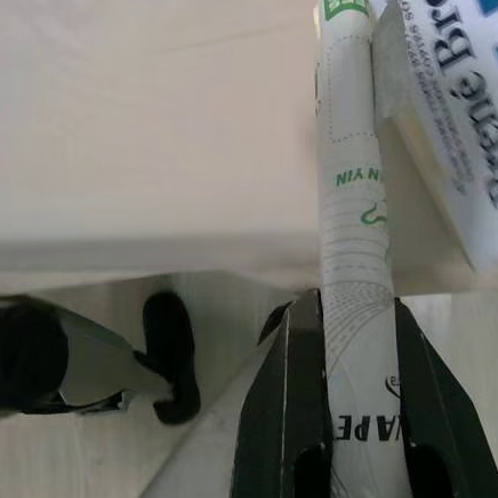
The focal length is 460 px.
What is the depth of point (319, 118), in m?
0.10
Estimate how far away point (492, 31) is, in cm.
18.4
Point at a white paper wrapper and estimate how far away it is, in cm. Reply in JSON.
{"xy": [369, 468], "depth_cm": 6.4}
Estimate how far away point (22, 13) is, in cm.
26.0
